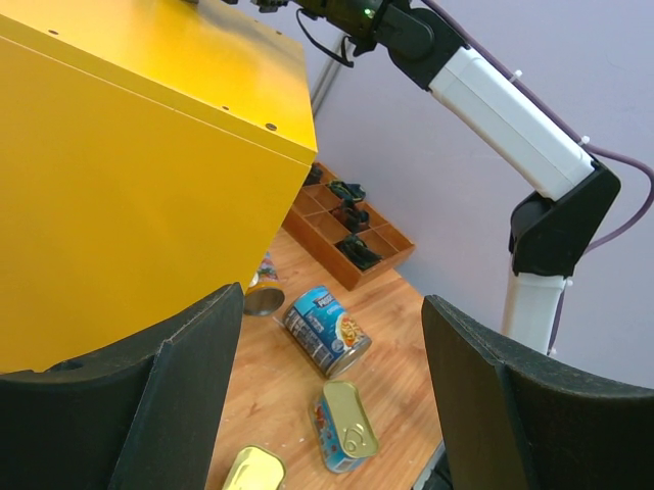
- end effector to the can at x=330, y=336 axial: 18 cm
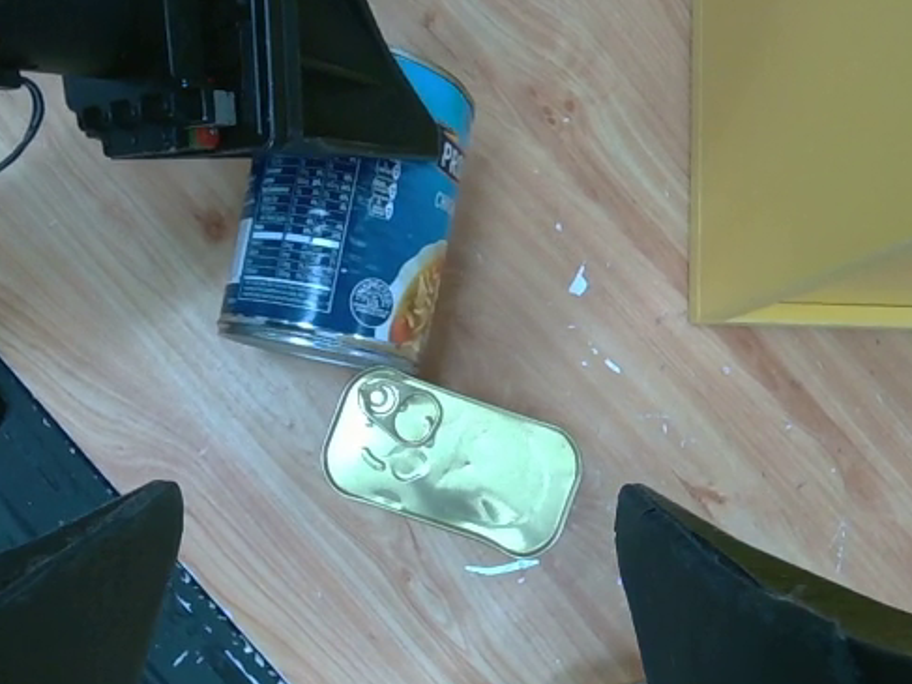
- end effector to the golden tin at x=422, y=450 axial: 9 cm
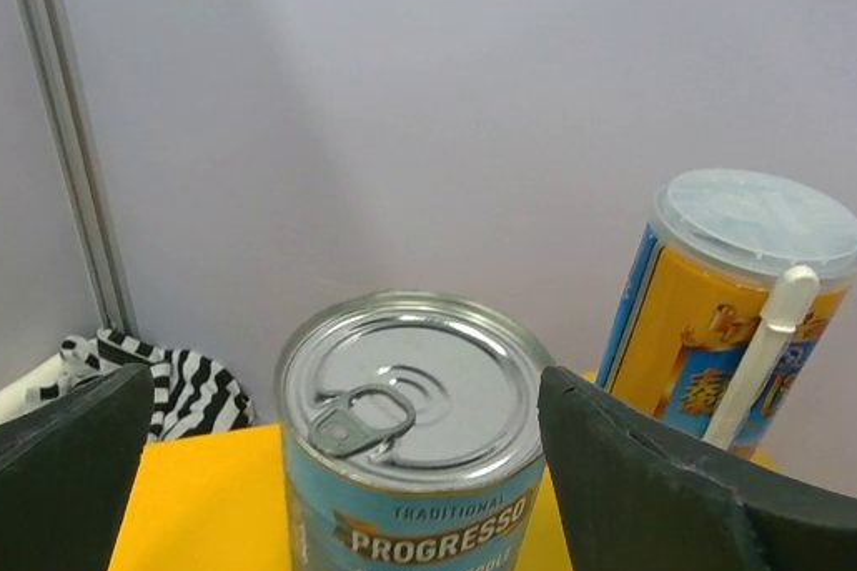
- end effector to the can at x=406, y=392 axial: 2 cm
